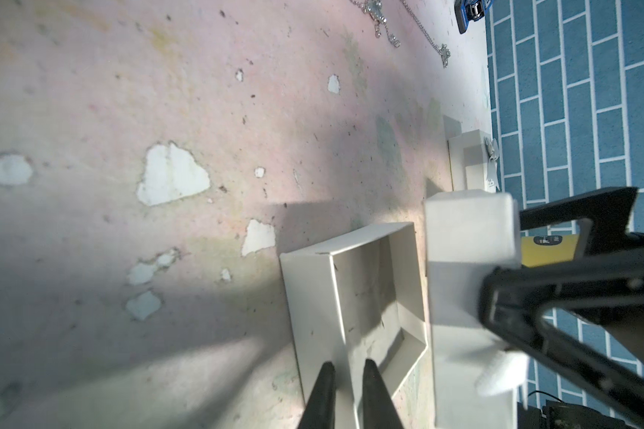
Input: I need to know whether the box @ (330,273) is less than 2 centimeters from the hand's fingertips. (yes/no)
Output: no
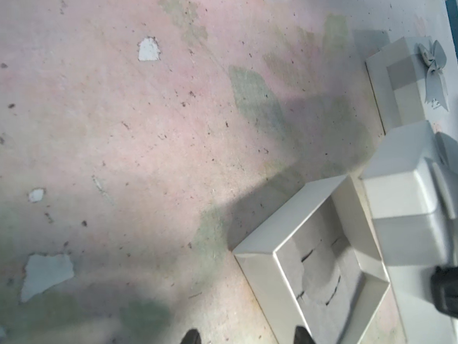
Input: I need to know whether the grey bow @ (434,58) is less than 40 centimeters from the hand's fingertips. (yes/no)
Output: yes
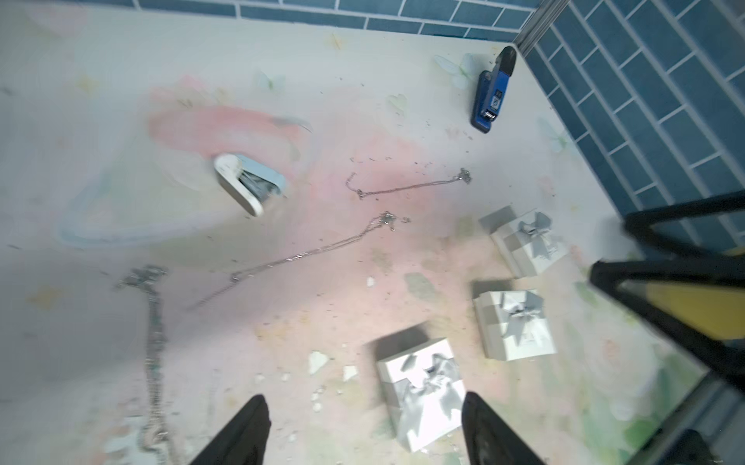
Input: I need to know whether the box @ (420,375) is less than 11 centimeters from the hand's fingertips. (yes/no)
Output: no
